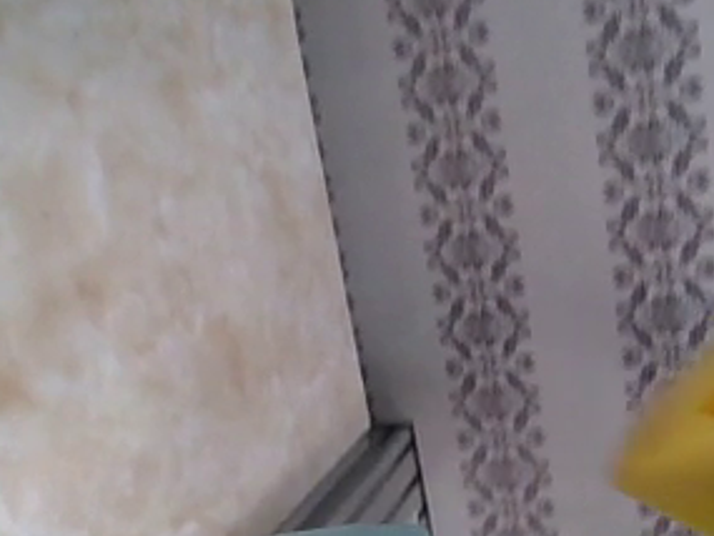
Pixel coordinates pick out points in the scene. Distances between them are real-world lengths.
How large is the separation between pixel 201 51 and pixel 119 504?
24.9 cm

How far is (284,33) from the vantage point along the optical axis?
25.15 inches

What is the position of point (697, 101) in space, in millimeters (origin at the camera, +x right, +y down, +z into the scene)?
(219, -106, 654)

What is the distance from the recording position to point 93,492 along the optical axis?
1.368 ft

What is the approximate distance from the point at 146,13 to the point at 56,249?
145mm

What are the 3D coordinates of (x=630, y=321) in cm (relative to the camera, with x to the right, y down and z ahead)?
(19.2, 3.9, 70.1)

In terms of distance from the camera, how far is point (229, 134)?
0.562 metres

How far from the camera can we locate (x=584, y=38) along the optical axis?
0.670 metres

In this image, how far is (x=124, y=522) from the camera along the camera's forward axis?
43.3 centimetres

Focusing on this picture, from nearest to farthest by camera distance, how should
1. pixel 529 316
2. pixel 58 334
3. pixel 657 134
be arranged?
pixel 58 334 < pixel 657 134 < pixel 529 316

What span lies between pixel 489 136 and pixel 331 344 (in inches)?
7.32

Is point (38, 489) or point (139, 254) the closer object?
point (38, 489)

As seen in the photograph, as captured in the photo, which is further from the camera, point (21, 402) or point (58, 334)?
point (58, 334)

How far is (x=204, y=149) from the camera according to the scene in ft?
1.750

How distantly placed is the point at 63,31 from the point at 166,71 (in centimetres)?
7.9

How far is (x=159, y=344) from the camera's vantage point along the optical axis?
47.5 cm

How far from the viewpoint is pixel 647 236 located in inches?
26.93
